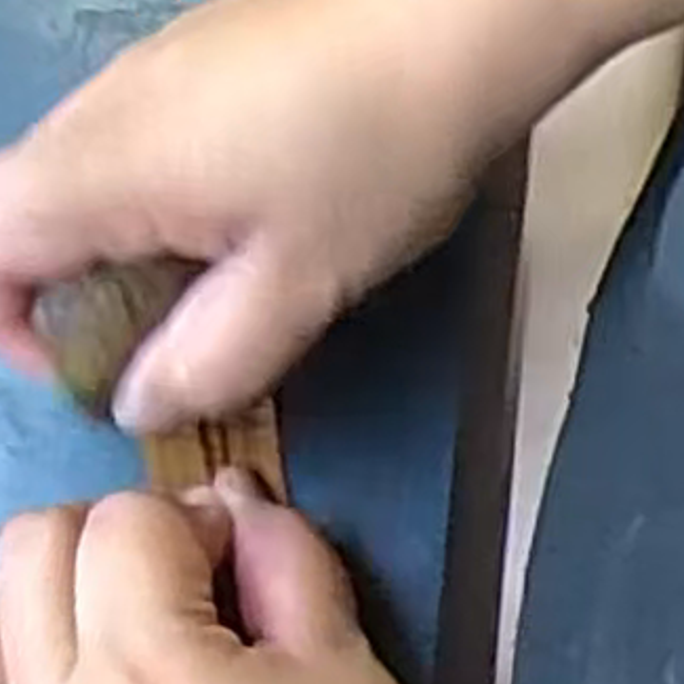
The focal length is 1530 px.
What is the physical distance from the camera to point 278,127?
0.305 metres

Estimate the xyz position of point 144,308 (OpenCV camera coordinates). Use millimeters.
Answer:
(-41, -7, 324)

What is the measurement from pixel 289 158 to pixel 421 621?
11.9 centimetres

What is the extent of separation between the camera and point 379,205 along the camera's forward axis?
0.310 metres

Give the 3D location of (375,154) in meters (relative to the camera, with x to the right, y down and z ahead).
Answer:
(0.007, -0.038, 0.307)

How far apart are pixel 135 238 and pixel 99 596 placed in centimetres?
7.1

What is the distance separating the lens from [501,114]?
311mm

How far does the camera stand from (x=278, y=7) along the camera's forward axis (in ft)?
1.034

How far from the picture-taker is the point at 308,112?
305 mm

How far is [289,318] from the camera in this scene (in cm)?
31.4

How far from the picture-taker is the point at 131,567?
0.301 m

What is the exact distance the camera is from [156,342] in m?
0.324

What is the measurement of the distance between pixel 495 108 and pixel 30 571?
132 millimetres

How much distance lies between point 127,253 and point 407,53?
0.070 m

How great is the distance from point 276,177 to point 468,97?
0.138ft

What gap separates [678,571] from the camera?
0.663 ft

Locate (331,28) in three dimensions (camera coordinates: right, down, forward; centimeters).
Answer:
(-0.2, -6.3, 30.8)

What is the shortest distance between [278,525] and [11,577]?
0.193 ft
